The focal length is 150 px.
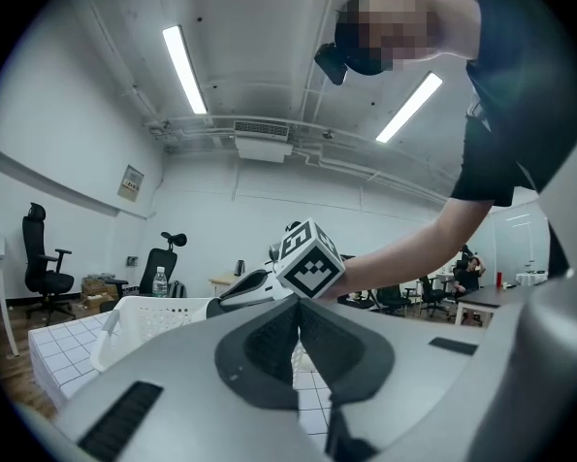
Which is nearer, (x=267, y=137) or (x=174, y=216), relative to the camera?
(x=267, y=137)

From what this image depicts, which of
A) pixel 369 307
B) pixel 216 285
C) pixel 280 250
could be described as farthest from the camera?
pixel 369 307

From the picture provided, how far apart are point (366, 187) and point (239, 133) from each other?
2.832m

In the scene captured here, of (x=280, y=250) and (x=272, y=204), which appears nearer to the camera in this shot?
(x=280, y=250)

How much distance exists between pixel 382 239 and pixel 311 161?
2263mm

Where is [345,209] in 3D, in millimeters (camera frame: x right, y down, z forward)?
(1188, -454, 2894)

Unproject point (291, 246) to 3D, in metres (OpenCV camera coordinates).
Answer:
(0.004, 0.019, 0.185)

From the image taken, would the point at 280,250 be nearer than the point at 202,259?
Yes

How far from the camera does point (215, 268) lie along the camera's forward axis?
249.3 cm

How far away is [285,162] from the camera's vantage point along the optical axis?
114.64 inches

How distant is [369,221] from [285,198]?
6.150 ft

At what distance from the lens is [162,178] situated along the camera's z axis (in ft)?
8.559

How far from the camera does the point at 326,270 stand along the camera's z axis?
0.166 m

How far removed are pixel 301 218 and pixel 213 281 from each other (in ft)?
6.060

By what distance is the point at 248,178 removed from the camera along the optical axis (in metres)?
2.796

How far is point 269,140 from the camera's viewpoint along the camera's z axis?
2.246m

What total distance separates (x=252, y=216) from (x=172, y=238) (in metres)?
1.537

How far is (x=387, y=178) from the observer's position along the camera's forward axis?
275.5cm

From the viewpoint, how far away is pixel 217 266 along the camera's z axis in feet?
8.209

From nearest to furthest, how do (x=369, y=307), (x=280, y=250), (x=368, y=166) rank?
(x=280, y=250)
(x=369, y=307)
(x=368, y=166)

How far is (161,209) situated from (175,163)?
3.565 ft

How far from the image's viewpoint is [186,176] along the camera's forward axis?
267.1 cm

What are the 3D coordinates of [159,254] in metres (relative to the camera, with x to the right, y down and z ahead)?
(-1.320, 0.248, 1.219)
